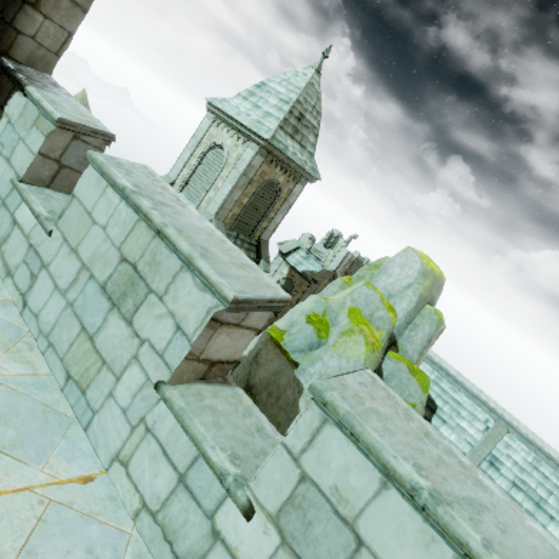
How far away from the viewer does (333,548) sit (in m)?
2.49

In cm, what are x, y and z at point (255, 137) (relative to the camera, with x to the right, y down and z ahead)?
(-119, -734, 2332)

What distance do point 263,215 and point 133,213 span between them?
75.4 feet

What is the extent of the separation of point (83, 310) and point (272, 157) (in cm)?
2124

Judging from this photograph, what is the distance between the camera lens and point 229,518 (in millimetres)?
2888

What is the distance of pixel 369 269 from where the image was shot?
19.7 meters

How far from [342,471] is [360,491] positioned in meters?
0.14

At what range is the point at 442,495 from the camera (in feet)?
7.61

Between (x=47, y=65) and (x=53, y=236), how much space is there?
3.32 m

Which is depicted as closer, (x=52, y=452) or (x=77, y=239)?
(x=52, y=452)

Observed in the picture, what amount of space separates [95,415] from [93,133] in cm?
314

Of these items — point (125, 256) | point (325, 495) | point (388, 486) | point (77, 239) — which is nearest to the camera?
point (388, 486)

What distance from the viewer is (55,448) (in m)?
3.44

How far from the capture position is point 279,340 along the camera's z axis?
1489 cm

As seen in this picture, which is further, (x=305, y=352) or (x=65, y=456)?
(x=305, y=352)

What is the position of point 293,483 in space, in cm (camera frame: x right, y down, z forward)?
(9, 116, 268)

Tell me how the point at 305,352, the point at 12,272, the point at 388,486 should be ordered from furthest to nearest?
the point at 305,352, the point at 12,272, the point at 388,486

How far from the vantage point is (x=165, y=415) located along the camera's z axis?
3310 mm

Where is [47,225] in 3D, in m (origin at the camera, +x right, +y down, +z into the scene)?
(-2.24, -0.54, 4.56)

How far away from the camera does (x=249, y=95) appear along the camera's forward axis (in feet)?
83.3

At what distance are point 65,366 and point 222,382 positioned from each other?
1.40m

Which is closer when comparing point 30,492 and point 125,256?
point 30,492

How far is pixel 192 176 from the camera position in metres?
25.7
